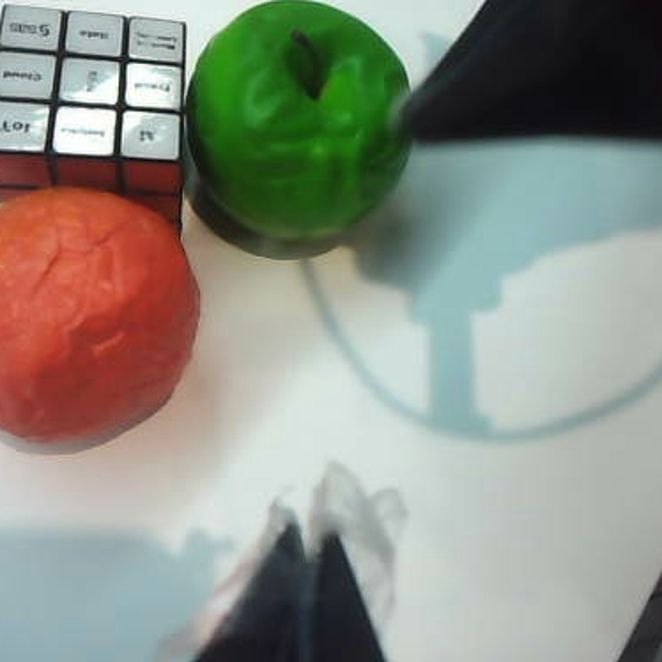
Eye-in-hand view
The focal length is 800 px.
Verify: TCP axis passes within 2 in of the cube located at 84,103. Nope.
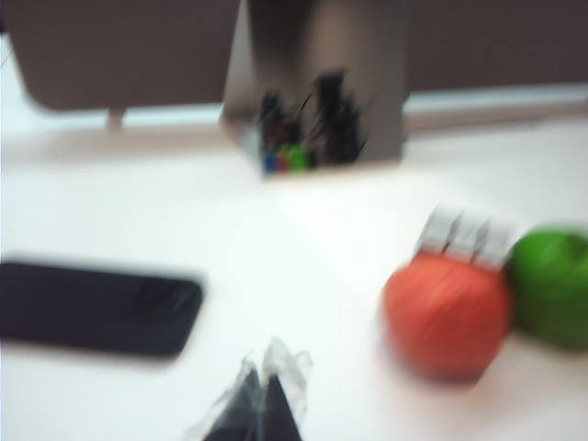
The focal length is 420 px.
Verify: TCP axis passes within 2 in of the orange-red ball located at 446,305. Nope.
